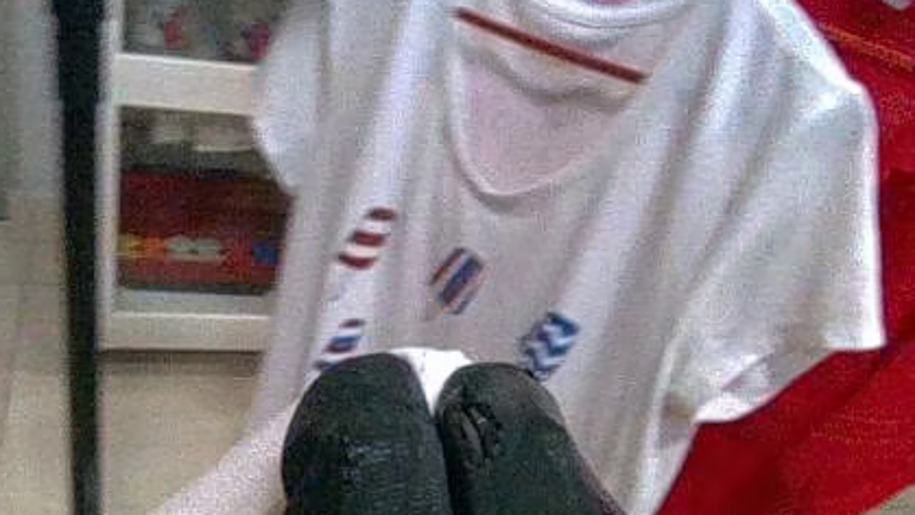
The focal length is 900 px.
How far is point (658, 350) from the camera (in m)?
0.549
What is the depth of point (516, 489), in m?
0.070
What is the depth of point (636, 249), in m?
0.539
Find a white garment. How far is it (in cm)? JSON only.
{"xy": [658, 243], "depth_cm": 52.9}
